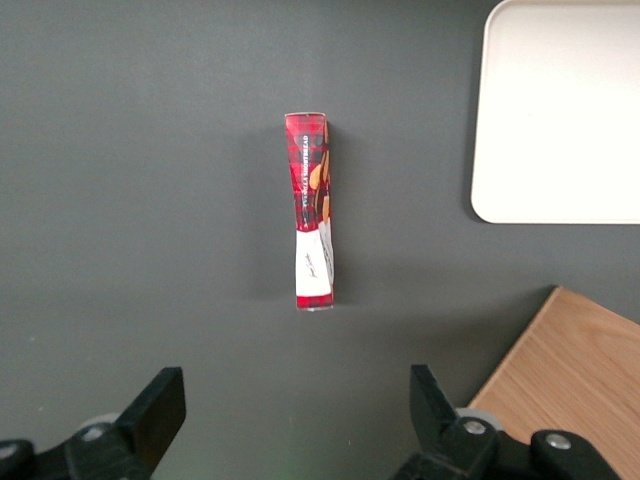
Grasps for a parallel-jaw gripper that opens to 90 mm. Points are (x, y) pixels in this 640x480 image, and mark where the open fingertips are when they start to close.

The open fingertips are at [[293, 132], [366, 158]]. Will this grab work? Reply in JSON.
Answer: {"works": false, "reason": "finger_hits_object"}

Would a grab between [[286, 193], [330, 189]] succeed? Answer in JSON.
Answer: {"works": true}

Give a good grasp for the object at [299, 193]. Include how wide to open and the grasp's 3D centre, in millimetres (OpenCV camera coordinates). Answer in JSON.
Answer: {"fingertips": [[288, 215], [328, 213]], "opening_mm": 45, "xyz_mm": [-16, -34, 429]}

